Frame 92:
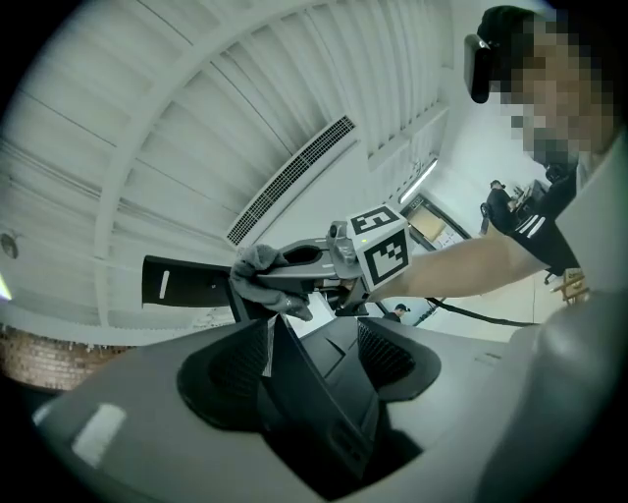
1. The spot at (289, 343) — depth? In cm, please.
Approximately 15.6 cm.
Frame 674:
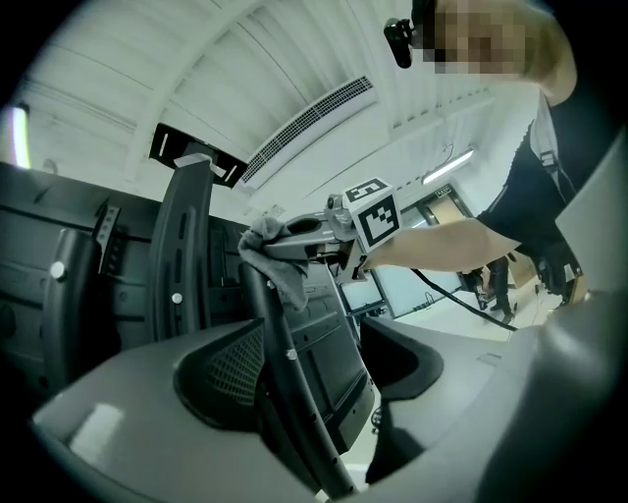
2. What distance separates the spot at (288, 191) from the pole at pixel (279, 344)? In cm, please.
The distance is about 161.9 cm.
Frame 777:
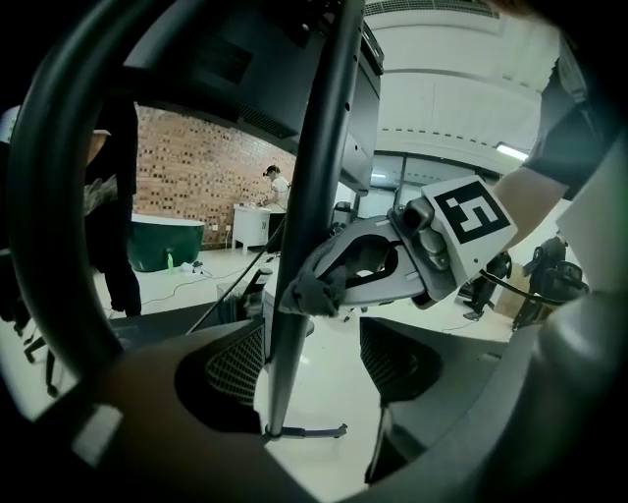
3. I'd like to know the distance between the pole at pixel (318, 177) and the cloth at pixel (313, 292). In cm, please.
Around 11.1 cm, point to point.
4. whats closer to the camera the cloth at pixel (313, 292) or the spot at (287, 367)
Pretty sure it's the cloth at pixel (313, 292).
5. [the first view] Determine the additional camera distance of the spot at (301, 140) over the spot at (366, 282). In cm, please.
97.7 cm behind.
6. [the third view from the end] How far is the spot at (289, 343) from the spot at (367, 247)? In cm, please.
I'd say 14.0 cm.
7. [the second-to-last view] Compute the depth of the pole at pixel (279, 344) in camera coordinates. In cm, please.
It's roughly 15.8 cm from the lens.
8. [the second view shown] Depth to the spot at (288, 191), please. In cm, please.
157.4 cm, roughly.
